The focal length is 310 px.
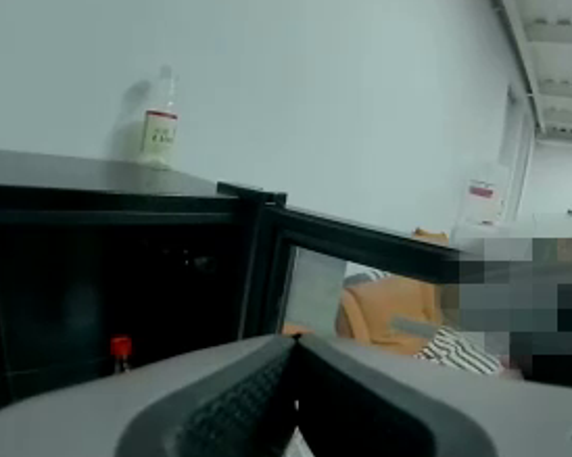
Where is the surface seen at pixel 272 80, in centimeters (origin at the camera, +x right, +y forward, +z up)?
(-3.7, 79.2, 40.1)

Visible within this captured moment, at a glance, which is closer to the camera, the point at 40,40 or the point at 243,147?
the point at 40,40

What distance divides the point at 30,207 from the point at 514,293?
36.0 centimetres

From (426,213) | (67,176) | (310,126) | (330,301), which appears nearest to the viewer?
(67,176)

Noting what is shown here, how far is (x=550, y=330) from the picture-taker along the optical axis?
4.93 inches

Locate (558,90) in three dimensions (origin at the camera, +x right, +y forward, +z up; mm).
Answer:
(3634, 3140, 1711)

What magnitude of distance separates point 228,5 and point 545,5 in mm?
3069

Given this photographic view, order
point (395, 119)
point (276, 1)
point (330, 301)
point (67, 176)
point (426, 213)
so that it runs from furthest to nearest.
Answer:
1. point (426, 213)
2. point (395, 119)
3. point (276, 1)
4. point (330, 301)
5. point (67, 176)

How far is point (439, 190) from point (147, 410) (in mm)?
2031

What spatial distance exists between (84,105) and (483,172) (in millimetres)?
2571

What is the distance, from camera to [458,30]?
5.038 feet

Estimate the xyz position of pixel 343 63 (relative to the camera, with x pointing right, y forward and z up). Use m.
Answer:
(0.197, 0.967, 0.557)

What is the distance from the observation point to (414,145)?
1.457 metres

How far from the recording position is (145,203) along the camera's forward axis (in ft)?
1.038

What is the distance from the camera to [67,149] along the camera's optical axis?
507 millimetres

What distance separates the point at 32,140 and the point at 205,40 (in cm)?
42.5

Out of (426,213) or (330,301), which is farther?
(426,213)

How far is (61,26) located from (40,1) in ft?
0.193

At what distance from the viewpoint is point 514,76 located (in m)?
2.751

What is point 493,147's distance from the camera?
2.550m

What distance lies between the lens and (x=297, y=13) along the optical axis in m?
0.774

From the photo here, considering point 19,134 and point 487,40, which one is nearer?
point 19,134

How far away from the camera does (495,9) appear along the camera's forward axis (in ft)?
6.524
